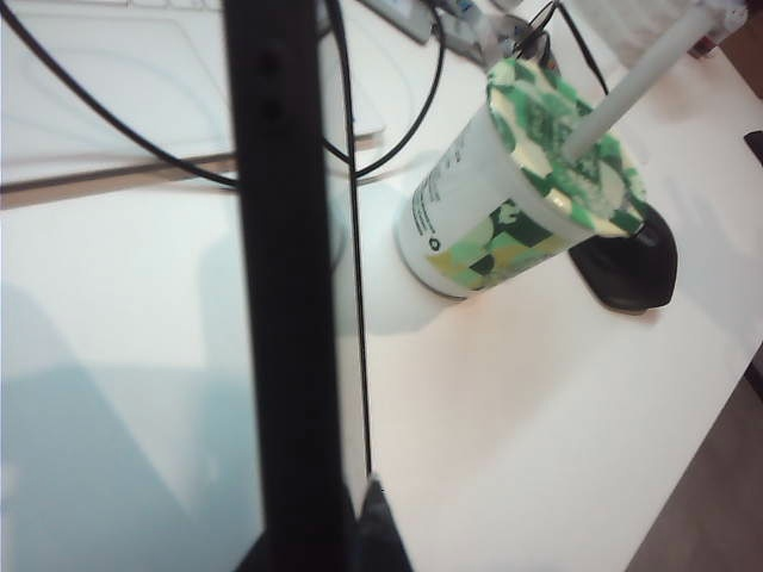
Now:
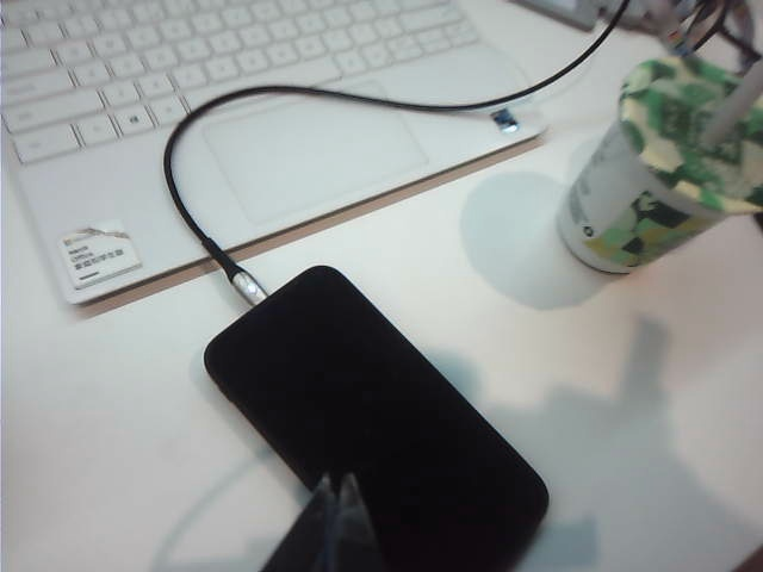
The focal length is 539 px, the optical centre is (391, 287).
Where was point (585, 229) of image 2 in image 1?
[431, 241]
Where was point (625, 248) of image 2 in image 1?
[472, 267]
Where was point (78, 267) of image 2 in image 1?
out of view
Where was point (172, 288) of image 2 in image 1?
out of view
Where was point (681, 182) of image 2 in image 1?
[553, 191]
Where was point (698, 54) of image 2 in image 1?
hidden
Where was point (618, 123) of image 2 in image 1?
[484, 115]
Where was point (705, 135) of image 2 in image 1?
[566, 147]
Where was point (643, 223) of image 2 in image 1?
[499, 238]
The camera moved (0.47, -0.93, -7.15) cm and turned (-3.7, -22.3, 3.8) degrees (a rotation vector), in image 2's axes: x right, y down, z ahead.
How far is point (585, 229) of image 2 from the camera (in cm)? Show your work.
In image 1: (431, 241)
Lens distortion: small
With the camera's turn undone = (431, 241) rotated by (3.7, 22.3, -3.8) degrees = (657, 187)
Disparity in x = 657 - 585 = 72 px
Pixels from centre = 657 - 391 = 266 px
Depth = (focal length * move right - pixels from centre * move ahead) / disparity = (539 * 0.47 - 266 * (-7.15)) / 72 = (253.33 - (-1901.9)) / 72 = 2155.23 / 72 = 29.9 cm
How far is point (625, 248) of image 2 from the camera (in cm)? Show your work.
In image 1: (472, 267)
Lens distortion: small
With the camera's turn undone = (472, 267) rotated by (3.7, 22.3, -3.8) degrees = (711, 212)
Disparity in x = 711 - 625 = 86 px
Pixels from centre = 711 - 391 = 320 px
Depth = (focal length * move right - pixels from centre * move ahead) / disparity = (539 * 0.47 - 320 * (-7.15)) / 86 = (253.33 - (-2288)) / 86 = 2541.33 / 86 = 29.6 cm
